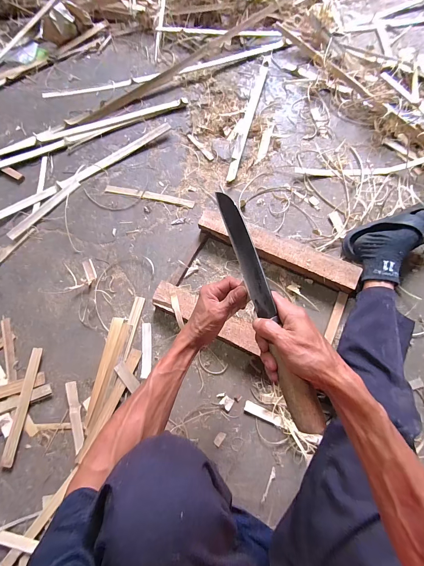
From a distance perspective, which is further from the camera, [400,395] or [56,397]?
[56,397]

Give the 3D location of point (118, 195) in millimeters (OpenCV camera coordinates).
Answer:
(-259, -241, 743)

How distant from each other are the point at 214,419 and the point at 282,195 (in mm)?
568

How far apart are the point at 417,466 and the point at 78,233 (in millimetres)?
772

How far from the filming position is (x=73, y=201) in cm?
74.0

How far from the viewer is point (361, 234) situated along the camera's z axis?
613 mm

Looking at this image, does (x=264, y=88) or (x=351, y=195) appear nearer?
(x=351, y=195)

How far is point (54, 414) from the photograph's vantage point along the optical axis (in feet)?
1.86

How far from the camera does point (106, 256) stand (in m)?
0.68

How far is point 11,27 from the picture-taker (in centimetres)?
95.8

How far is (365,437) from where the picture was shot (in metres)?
0.26

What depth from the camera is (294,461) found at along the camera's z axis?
0.52m

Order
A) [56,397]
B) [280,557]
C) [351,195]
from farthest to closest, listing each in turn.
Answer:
[351,195], [56,397], [280,557]

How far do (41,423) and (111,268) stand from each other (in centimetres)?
36.4

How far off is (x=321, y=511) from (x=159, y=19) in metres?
1.38

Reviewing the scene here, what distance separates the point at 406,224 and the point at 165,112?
29.09 inches

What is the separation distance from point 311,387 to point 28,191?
876mm

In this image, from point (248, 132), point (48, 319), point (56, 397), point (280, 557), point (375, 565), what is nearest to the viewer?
point (375, 565)

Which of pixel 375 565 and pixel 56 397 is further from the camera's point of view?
pixel 56 397

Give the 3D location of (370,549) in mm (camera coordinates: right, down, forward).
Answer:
(197, 332, 335)

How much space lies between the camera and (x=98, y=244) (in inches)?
27.44

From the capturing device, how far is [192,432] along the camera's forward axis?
54.6 centimetres

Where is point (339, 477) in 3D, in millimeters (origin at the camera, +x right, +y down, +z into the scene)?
(188, 286, 396)
